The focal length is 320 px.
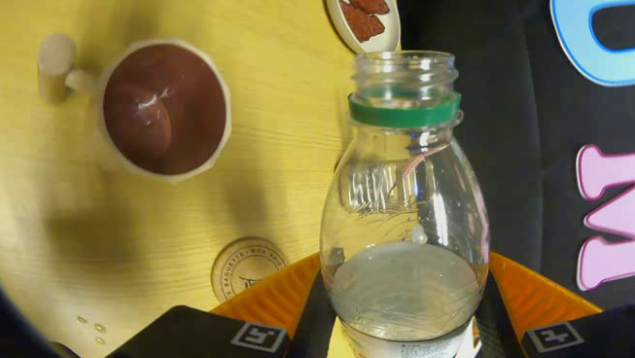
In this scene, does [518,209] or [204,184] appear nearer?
[204,184]

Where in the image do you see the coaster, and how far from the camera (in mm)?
(246, 267), 320 mm

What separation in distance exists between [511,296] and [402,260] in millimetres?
43

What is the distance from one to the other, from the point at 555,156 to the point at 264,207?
0.49 metres

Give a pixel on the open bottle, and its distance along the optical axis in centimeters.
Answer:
(404,219), 9.0 centimeters

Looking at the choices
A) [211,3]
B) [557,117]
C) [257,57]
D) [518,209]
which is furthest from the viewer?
[518,209]

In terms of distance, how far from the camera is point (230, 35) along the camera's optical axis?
0.31 meters

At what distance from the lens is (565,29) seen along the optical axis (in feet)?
1.27

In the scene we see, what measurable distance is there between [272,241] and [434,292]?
0.27 metres

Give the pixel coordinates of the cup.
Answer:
(165, 109)

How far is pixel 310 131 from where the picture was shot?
40.8cm

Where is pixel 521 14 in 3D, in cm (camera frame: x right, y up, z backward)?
(37.9, 36.1, -43.9)

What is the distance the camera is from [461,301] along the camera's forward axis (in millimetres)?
93

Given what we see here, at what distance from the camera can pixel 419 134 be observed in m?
0.08

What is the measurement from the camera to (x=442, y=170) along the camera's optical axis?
0.09 metres

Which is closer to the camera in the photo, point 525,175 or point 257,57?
point 257,57

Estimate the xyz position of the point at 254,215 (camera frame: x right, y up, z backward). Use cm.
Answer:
(-6.8, -4.5, -33.2)

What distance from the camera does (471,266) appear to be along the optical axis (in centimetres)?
9.2

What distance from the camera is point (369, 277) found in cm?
9.9

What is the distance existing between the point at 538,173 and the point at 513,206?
0.283ft
